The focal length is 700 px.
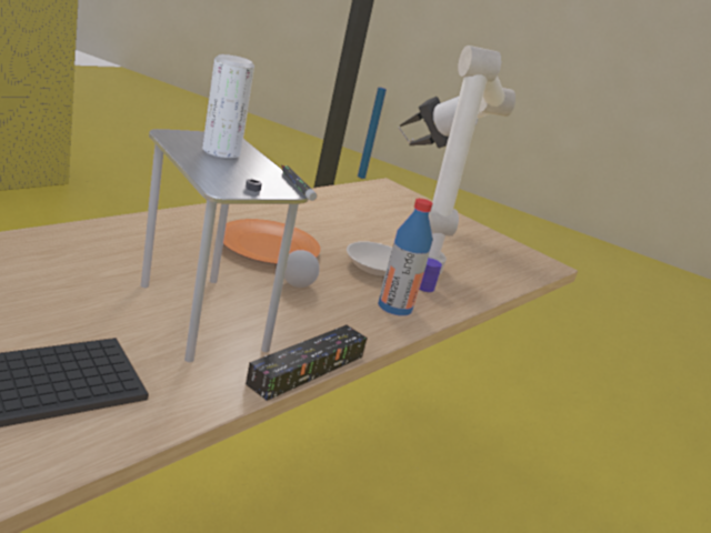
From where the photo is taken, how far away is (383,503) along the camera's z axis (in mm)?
1896

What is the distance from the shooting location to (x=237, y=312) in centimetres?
111.4

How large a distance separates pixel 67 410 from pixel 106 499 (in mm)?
1011

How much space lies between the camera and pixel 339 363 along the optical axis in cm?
102.7

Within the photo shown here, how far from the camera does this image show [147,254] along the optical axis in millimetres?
1096

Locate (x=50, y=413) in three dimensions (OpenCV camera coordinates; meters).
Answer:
(-0.347, 0.168, 0.804)

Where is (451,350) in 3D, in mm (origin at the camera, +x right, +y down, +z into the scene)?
(372, 325, 2727)

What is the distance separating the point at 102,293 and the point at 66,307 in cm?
6.6

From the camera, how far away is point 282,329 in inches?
43.26

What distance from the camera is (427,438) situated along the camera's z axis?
2.196m

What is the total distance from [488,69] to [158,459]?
870 millimetres

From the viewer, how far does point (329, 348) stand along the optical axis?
1007 mm

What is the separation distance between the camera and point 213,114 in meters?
0.957

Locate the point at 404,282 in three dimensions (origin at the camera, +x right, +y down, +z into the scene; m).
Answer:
(0.084, 0.027, 1.196)

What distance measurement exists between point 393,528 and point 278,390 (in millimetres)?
1047

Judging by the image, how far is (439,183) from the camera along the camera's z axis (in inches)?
53.41
